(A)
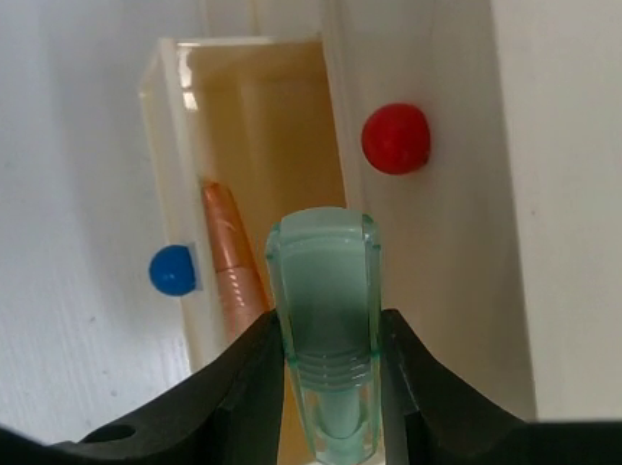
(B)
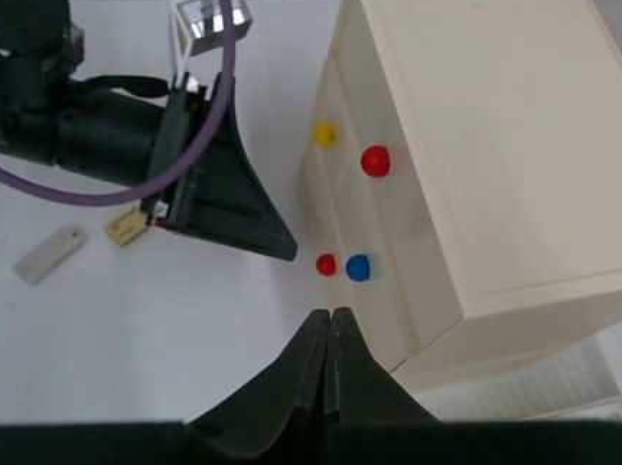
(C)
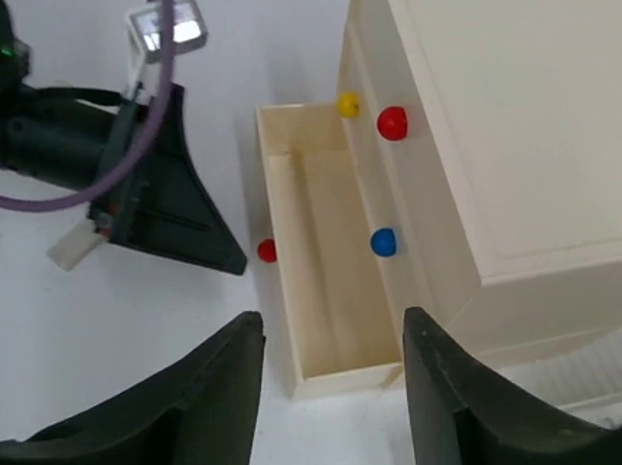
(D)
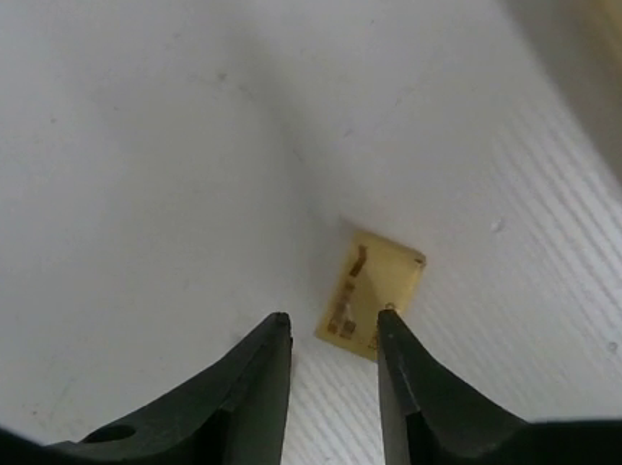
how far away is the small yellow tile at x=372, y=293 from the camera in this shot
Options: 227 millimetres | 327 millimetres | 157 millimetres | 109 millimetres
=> 157 millimetres
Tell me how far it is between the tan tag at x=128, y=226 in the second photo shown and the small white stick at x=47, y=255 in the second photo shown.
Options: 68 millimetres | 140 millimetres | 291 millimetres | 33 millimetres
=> 68 millimetres
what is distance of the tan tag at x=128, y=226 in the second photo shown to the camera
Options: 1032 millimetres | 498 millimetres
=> 498 millimetres
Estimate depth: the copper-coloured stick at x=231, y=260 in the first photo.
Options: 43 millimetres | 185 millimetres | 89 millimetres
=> 185 millimetres
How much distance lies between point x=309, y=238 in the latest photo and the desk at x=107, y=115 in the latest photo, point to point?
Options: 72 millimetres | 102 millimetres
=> 72 millimetres
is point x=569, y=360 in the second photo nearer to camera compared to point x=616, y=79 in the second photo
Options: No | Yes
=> No
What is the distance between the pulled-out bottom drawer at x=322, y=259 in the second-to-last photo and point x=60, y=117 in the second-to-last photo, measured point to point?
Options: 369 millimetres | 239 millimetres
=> 239 millimetres
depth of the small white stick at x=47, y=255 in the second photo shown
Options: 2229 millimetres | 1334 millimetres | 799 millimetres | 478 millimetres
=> 478 millimetres
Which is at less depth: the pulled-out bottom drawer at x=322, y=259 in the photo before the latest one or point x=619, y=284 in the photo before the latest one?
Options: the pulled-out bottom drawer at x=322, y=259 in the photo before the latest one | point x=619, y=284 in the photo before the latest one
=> point x=619, y=284 in the photo before the latest one
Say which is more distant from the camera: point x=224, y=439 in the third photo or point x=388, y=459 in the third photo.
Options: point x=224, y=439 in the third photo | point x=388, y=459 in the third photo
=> point x=388, y=459 in the third photo
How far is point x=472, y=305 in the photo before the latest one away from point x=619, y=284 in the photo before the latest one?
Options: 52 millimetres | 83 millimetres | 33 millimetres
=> 83 millimetres
